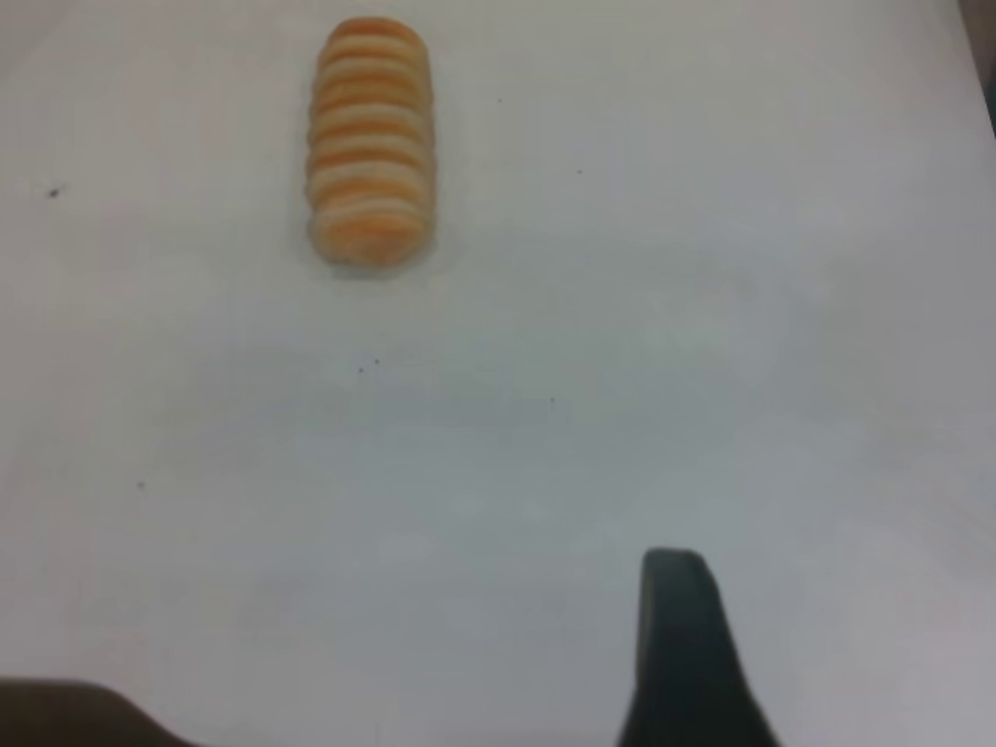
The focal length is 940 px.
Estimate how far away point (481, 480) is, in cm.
43.7
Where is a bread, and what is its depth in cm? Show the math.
Location: (371, 162)
Edges: (310, 142), (433, 142)
Apparent size = 433 − 310 = 123 px
Real size ≈ 6.2 cm
Depth = focal length × real size / apparent size = 940 × 6.2 / 123 = 47.4 cm
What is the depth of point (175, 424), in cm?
44.3
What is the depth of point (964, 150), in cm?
53.3
